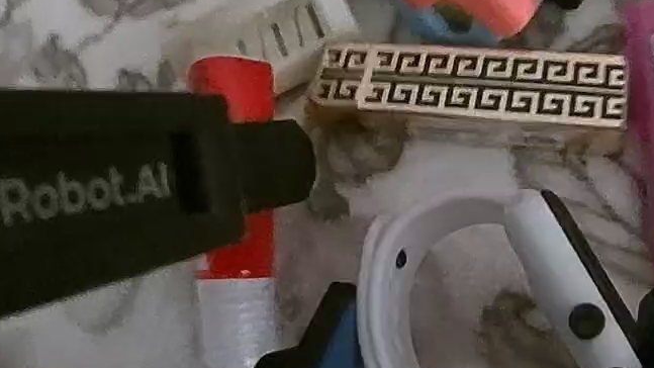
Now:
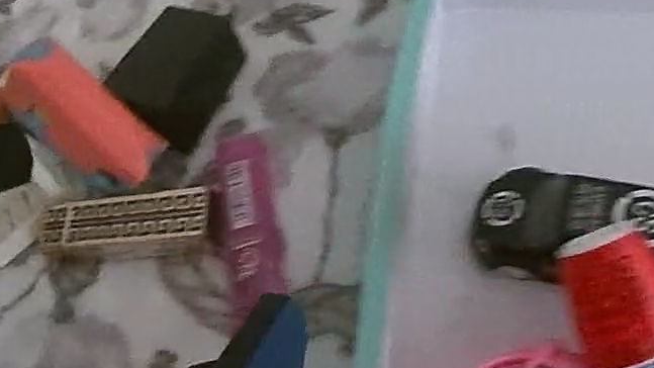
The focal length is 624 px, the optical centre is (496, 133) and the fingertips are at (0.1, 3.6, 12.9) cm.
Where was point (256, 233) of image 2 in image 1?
out of view
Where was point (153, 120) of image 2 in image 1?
out of view
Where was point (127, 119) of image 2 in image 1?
out of view
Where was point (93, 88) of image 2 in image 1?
out of view
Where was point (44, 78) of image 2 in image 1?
out of view
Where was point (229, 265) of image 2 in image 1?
[644, 179]
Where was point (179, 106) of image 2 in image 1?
out of view
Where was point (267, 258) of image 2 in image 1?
out of view
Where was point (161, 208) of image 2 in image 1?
[548, 77]
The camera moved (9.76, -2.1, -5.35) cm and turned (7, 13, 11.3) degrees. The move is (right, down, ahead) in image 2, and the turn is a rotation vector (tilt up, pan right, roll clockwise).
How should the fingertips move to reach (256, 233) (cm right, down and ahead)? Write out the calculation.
Match in image 1: out of view, so can't triangulate
Estimated depth: about 19.7 cm
Right of the camera: about -8.1 cm
Down from the camera: about 3.3 cm
Offset = (right, down, depth) - fingertips = (-8.1, 3.3, 19.7) - (0.1, 3.6, 12.9) = (-8.2, -0.3, 6.8) cm
If I closed now, would that point be between the fingertips? no
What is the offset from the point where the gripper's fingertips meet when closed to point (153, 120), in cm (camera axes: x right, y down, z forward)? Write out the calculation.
Match in image 1: out of view, so can't triangulate
Estimated depth: about 20.5 cm
Right of the camera: about -12.7 cm
Down from the camera: about -0.5 cm
Offset = (right, down, depth) - fingertips = (-12.7, -0.5, 20.5) - (0.1, 3.6, 12.9) = (-12.8, -4.1, 7.6) cm
If I closed now, would that point be between the fingertips? no
